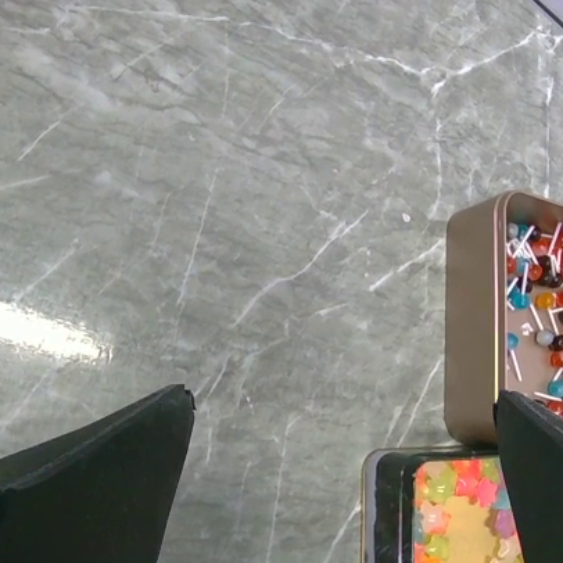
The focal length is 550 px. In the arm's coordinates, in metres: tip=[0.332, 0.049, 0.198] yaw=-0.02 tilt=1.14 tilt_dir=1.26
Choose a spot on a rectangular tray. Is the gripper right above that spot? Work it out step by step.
Rectangular tray: at (387, 555)
Going straight down, the gripper lands at: (178, 414)
Error right in the image: about 0.125 m
Error up in the image: about -0.083 m
Image right, in the arm's axes = (cos(yaw), sin(yaw)) = (cos(-0.02), sin(-0.02)) = (1.000, -0.020)
Image up, in the arm's axes = (-sin(yaw), cos(yaw)) = (0.020, 1.000)
Move = error right * image right + error up * image up = 0.125 * (1.000, -0.020) + (-0.083) * (0.020, 1.000) = (0.123, -0.086) m
Target = tip + move = (0.332, 0.049) + (0.123, -0.086) = (0.455, -0.037) m
Distance to move = sqrt(0.123^2 + (-0.086)^2) = 0.150 m
Lined up (within 0.02 m)? 0.150 >= 0.02, so no
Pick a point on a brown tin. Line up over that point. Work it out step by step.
Brown tin: at (470, 333)
Going straight down, the gripper lands at: (178, 414)
Error right in the image: about 0.193 m
Error up in the image: about 0.063 m
Image right, in the arm's axes = (cos(yaw), sin(yaw)) = (cos(-0.02), sin(-0.02)) = (1.000, -0.020)
Image up, in the arm's axes = (-sin(yaw), cos(yaw)) = (0.020, 1.000)
Move = error right * image right + error up * image up = 0.193 * (1.000, -0.020) + 0.063 * (0.020, 1.000) = (0.194, 0.059) m
Target = tip + move = (0.332, 0.049) + (0.194, 0.059) = (0.526, 0.108) m
Distance to move = sqrt(0.194^2 + 0.059^2) = 0.203 m
Lined up already (within 0.02 m)? 0.203 >= 0.02, so no
